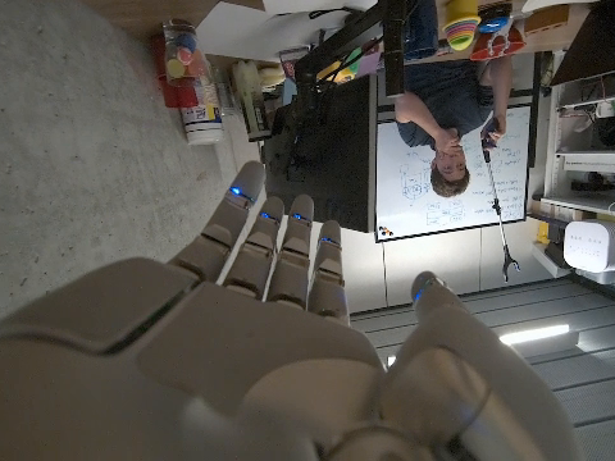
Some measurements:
[request] Compare the depth of the spot at column 609, row 293 and the spot at column 597, row 360. Which is farther? Reply in plain English.
[reply] Of the spot at column 609, row 293 and the spot at column 597, row 360, the more remote from the camera is the spot at column 609, row 293.
[request] Quick one: the spot at column 532, row 246 or the spot at column 50, row 103, which is farther out from the camera? Reply in plain English.
[reply] Comparing the spot at column 532, row 246 and the spot at column 50, row 103, the more distant object is the spot at column 532, row 246.
[request] How far does the camera sit from the spot at column 592, row 176? Reply in plain English.
[reply] The depth of the spot at column 592, row 176 is 5.7 feet.
[request] Guess how far the spot at column 98, row 213 is from the lens. Reply in plain English.
[reply] The spot at column 98, row 213 has a depth from the camera of 1.7 feet.
